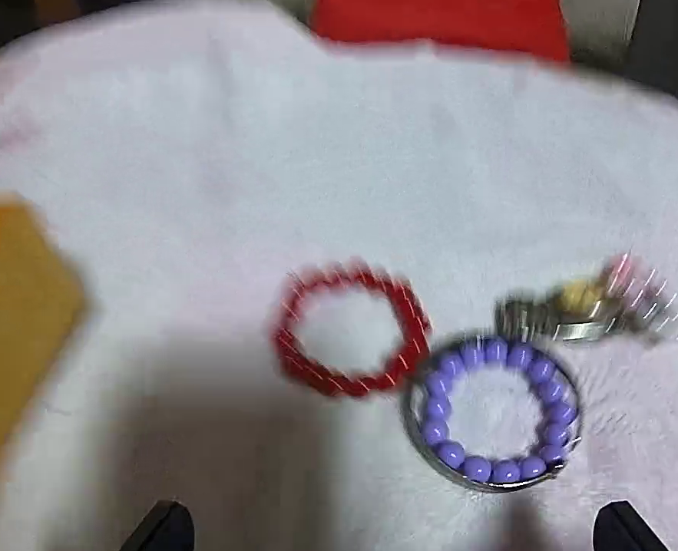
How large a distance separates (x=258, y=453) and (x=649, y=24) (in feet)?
3.469

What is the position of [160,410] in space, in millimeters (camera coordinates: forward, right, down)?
(165, -69, 48)

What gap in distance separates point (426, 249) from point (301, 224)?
2.51 inches

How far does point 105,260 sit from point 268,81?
0.255 meters

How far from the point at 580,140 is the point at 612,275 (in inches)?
7.05

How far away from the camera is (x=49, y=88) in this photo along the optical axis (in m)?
0.473

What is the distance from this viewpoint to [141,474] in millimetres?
146

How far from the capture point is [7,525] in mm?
130

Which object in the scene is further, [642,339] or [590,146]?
[590,146]

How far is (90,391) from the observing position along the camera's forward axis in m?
0.175

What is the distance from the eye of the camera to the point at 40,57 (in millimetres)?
492

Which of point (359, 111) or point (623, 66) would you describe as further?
point (623, 66)

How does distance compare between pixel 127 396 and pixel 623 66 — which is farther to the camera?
pixel 623 66

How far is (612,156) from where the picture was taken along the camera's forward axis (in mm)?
307

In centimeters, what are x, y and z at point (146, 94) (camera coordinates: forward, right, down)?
(44.6, -20.4, -19.8)

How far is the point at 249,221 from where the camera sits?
0.243 m

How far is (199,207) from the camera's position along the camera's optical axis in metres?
0.261

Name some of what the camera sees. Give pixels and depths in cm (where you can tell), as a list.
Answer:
- red bead bracelet [349,329]
- round pale pink fluffy mat [253,166]: 29.0 cm
- purple bead bracelet [495,412]
